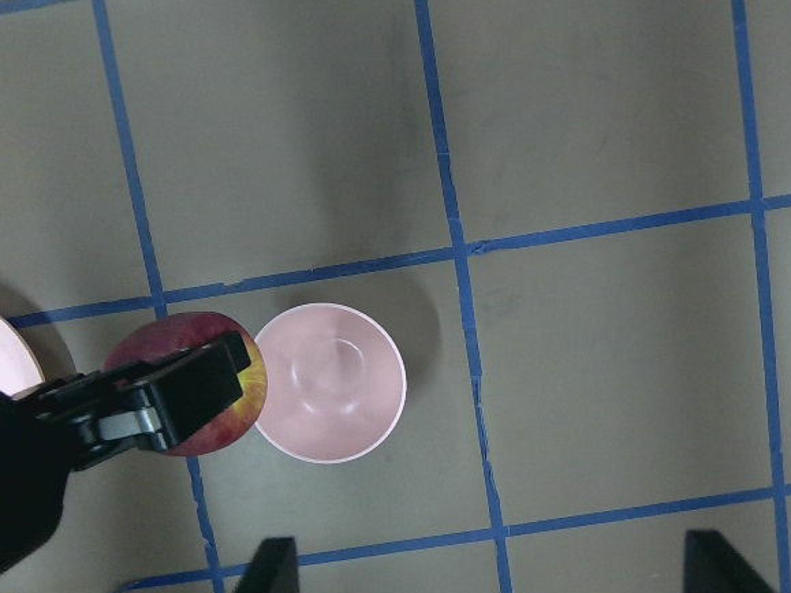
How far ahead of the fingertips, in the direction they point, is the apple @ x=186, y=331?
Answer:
Around 165 mm
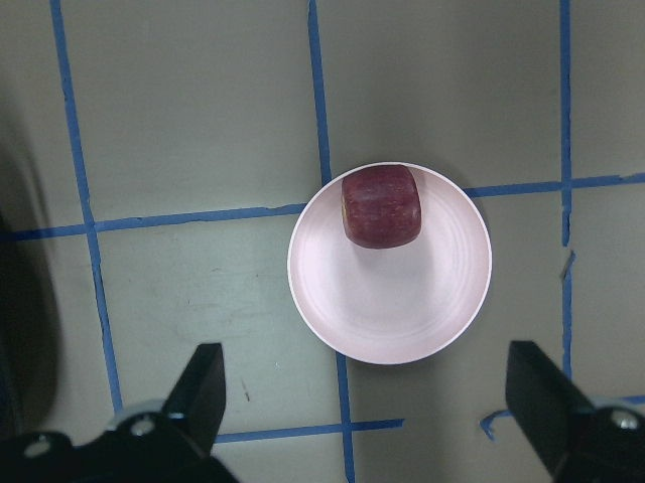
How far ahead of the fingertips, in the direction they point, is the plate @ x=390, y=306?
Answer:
Around 315 mm
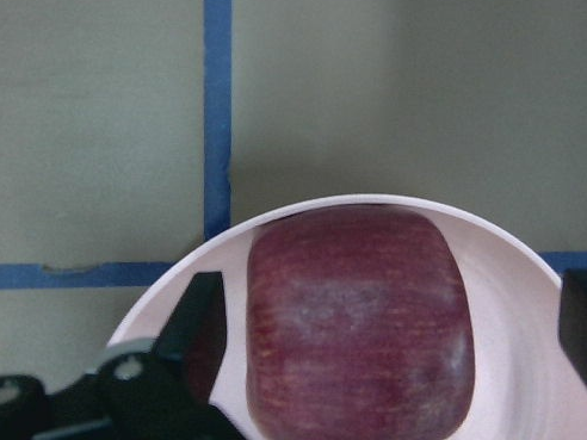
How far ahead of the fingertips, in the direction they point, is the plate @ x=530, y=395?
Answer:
Around 64 mm
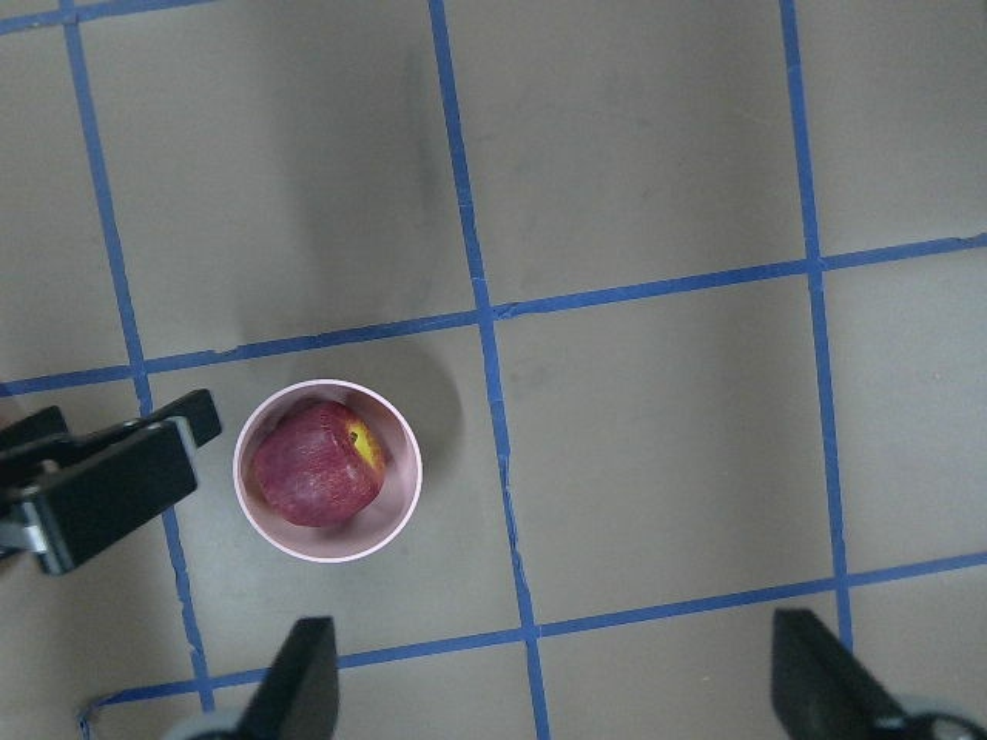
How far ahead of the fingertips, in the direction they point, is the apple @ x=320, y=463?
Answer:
Around 286 mm
